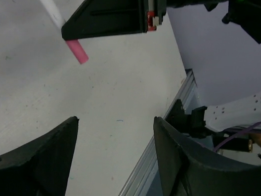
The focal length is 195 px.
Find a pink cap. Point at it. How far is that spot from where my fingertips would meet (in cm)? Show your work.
Where the fingertips would meet: pixel (118, 117), depth ≈ 14.8 cm
Pink cap: pixel (76, 51), depth ≈ 20.3 cm
Ahead = object depth - fingertip depth = 20.3 - 14.8 = 5.5 cm
Right of the fingertips ≈ -4.6 cm
Down from the fingertips ≈ -6.0 cm
Straight-line distance = sqrt(ahead^2 + right^2 + down^2) = sqrt(5.5^2 + (-4.6)^2 + (-6.0)^2) = 9.3 cm
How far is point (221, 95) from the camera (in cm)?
85.8
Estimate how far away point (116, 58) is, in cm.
47.8
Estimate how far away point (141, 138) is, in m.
0.541
